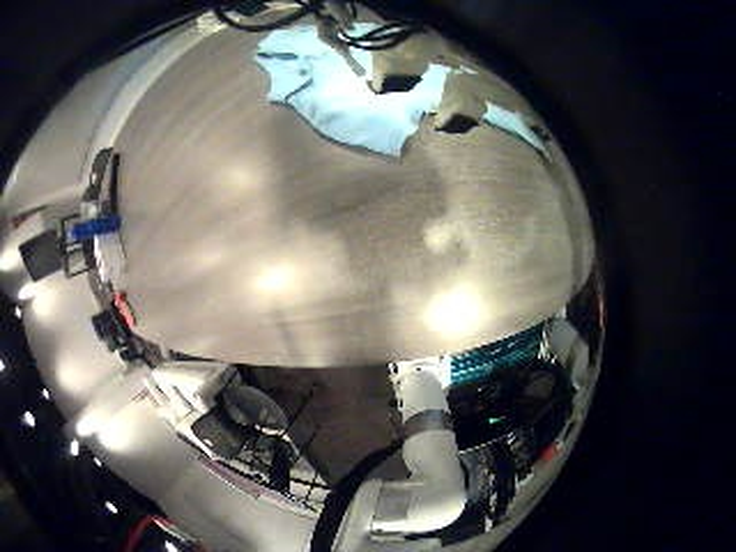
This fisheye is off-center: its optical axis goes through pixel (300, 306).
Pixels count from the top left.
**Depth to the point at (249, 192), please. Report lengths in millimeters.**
232

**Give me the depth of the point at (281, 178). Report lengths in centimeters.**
20.9

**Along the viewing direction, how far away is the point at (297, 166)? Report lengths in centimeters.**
19.4

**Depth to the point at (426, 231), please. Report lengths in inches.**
6.7

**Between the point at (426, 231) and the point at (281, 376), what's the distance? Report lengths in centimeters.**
160.4

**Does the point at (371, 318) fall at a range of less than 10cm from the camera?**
no

